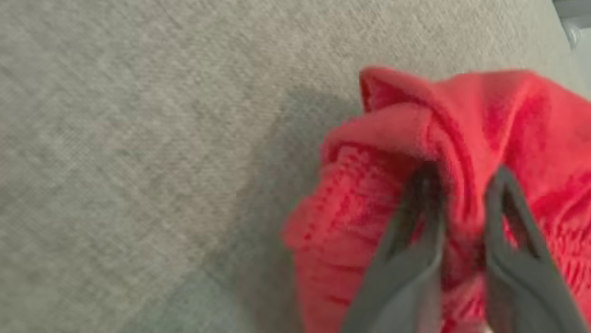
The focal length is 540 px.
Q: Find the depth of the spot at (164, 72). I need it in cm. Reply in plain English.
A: Its depth is about 11.4 centimetres.
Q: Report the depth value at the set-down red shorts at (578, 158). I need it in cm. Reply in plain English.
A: 12.1 centimetres from the camera.
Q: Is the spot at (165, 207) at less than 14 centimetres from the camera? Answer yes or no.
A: yes
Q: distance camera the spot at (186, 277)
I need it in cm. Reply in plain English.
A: Approximately 11.5 centimetres.
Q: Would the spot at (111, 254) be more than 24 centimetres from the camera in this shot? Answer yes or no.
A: no
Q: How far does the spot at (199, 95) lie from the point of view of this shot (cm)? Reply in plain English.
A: That's 11.8 centimetres.
